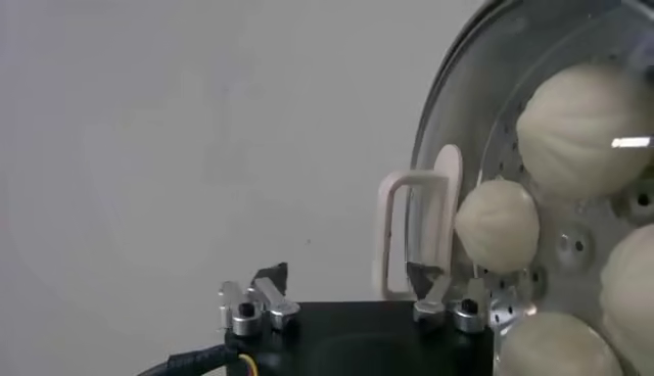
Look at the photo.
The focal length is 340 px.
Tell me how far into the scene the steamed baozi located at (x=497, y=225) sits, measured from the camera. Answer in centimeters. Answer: It's about 25.7 cm away.
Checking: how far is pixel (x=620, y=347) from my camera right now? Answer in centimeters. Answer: I'd say 18.9 cm.
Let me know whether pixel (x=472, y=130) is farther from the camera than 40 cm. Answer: Nope.
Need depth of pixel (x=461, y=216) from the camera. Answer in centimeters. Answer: The camera is 28.5 cm from pixel (x=461, y=216).
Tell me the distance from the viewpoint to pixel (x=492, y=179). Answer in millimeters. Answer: Looks like 316 mm.
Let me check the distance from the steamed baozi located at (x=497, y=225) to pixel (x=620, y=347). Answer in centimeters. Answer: It comes to 9.9 cm.
